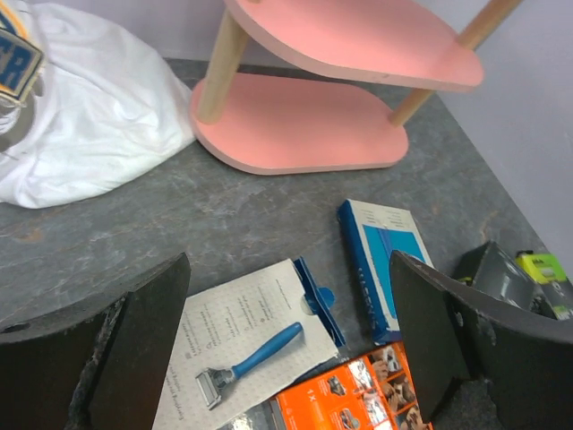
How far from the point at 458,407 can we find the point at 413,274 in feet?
0.139

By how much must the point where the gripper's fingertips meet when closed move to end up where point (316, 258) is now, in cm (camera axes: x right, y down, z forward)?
(3.4, 3.6, 30.6)

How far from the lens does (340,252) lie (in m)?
0.478

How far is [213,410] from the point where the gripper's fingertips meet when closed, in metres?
0.211

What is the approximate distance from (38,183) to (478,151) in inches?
32.59

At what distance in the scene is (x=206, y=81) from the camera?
0.408 meters

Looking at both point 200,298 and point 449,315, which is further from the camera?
point 200,298

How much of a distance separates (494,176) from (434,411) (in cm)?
80.0

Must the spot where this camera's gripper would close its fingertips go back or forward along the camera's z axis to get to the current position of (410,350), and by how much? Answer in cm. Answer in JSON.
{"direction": "back", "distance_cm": 2.7}

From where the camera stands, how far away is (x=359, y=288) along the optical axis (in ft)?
1.508

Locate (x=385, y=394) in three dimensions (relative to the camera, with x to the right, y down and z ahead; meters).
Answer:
(0.100, 0.190, 0.371)

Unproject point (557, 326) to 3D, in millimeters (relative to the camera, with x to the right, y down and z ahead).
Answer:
(54, 22, 71)

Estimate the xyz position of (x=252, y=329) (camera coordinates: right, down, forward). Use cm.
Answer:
(-3.9, 11.0, 34.1)

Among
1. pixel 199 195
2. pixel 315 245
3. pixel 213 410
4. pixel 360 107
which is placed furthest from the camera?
pixel 360 107

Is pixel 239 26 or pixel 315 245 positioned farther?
pixel 315 245

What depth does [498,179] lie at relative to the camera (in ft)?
2.548

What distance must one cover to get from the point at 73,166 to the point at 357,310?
0.362 metres

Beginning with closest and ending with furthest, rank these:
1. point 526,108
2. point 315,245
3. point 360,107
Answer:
point 315,245 < point 360,107 < point 526,108

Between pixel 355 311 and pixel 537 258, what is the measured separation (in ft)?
1.197

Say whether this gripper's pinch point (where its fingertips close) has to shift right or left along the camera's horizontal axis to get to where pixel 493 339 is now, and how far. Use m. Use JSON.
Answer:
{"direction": "right", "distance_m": 0.043}

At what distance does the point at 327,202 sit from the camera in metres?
0.514

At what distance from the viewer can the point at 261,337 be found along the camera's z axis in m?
0.341

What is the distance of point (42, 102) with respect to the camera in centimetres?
34.3

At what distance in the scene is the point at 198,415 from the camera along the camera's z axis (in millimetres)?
284

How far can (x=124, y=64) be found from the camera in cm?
44.8

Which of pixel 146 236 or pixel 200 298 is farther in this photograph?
pixel 146 236
